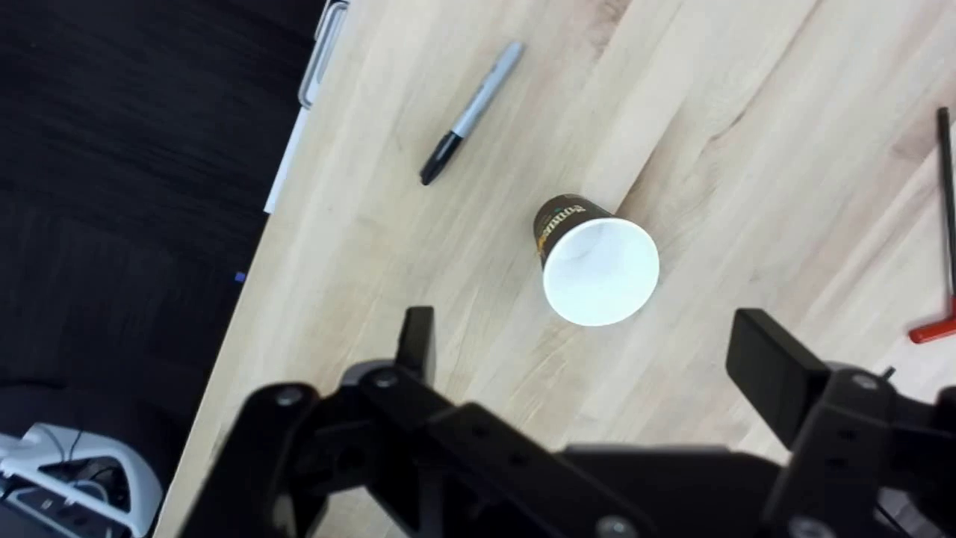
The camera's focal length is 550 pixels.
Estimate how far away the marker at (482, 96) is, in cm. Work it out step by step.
True size ~ 13.7 cm
Edges: (422, 184), (521, 42)
Size in pixels = sqrt((521 - 422)**2 + (184 - 42)**2) = 173 px
Distance from the camera = focal length * true size / size in pixels = 550 * 13.7 / 173 = 43.6 cm
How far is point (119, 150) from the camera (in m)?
1.269
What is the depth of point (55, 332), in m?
1.443
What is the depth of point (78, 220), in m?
1.328
